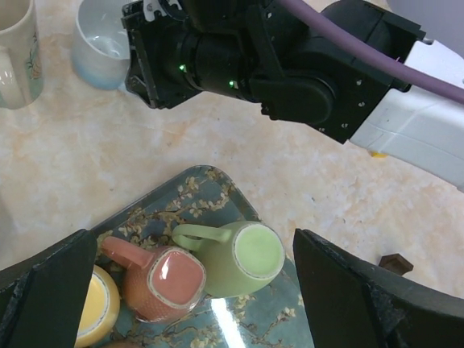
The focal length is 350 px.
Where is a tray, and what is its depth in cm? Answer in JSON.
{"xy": [238, 344], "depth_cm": 41.0}
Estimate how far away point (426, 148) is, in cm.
21.4
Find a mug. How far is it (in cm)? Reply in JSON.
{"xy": [238, 249], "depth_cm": 33.7}
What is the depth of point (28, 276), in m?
0.092
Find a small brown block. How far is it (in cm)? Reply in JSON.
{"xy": [399, 262], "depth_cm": 48.2}
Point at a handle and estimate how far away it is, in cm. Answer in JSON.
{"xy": [188, 231], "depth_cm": 37.1}
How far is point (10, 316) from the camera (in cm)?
8.0
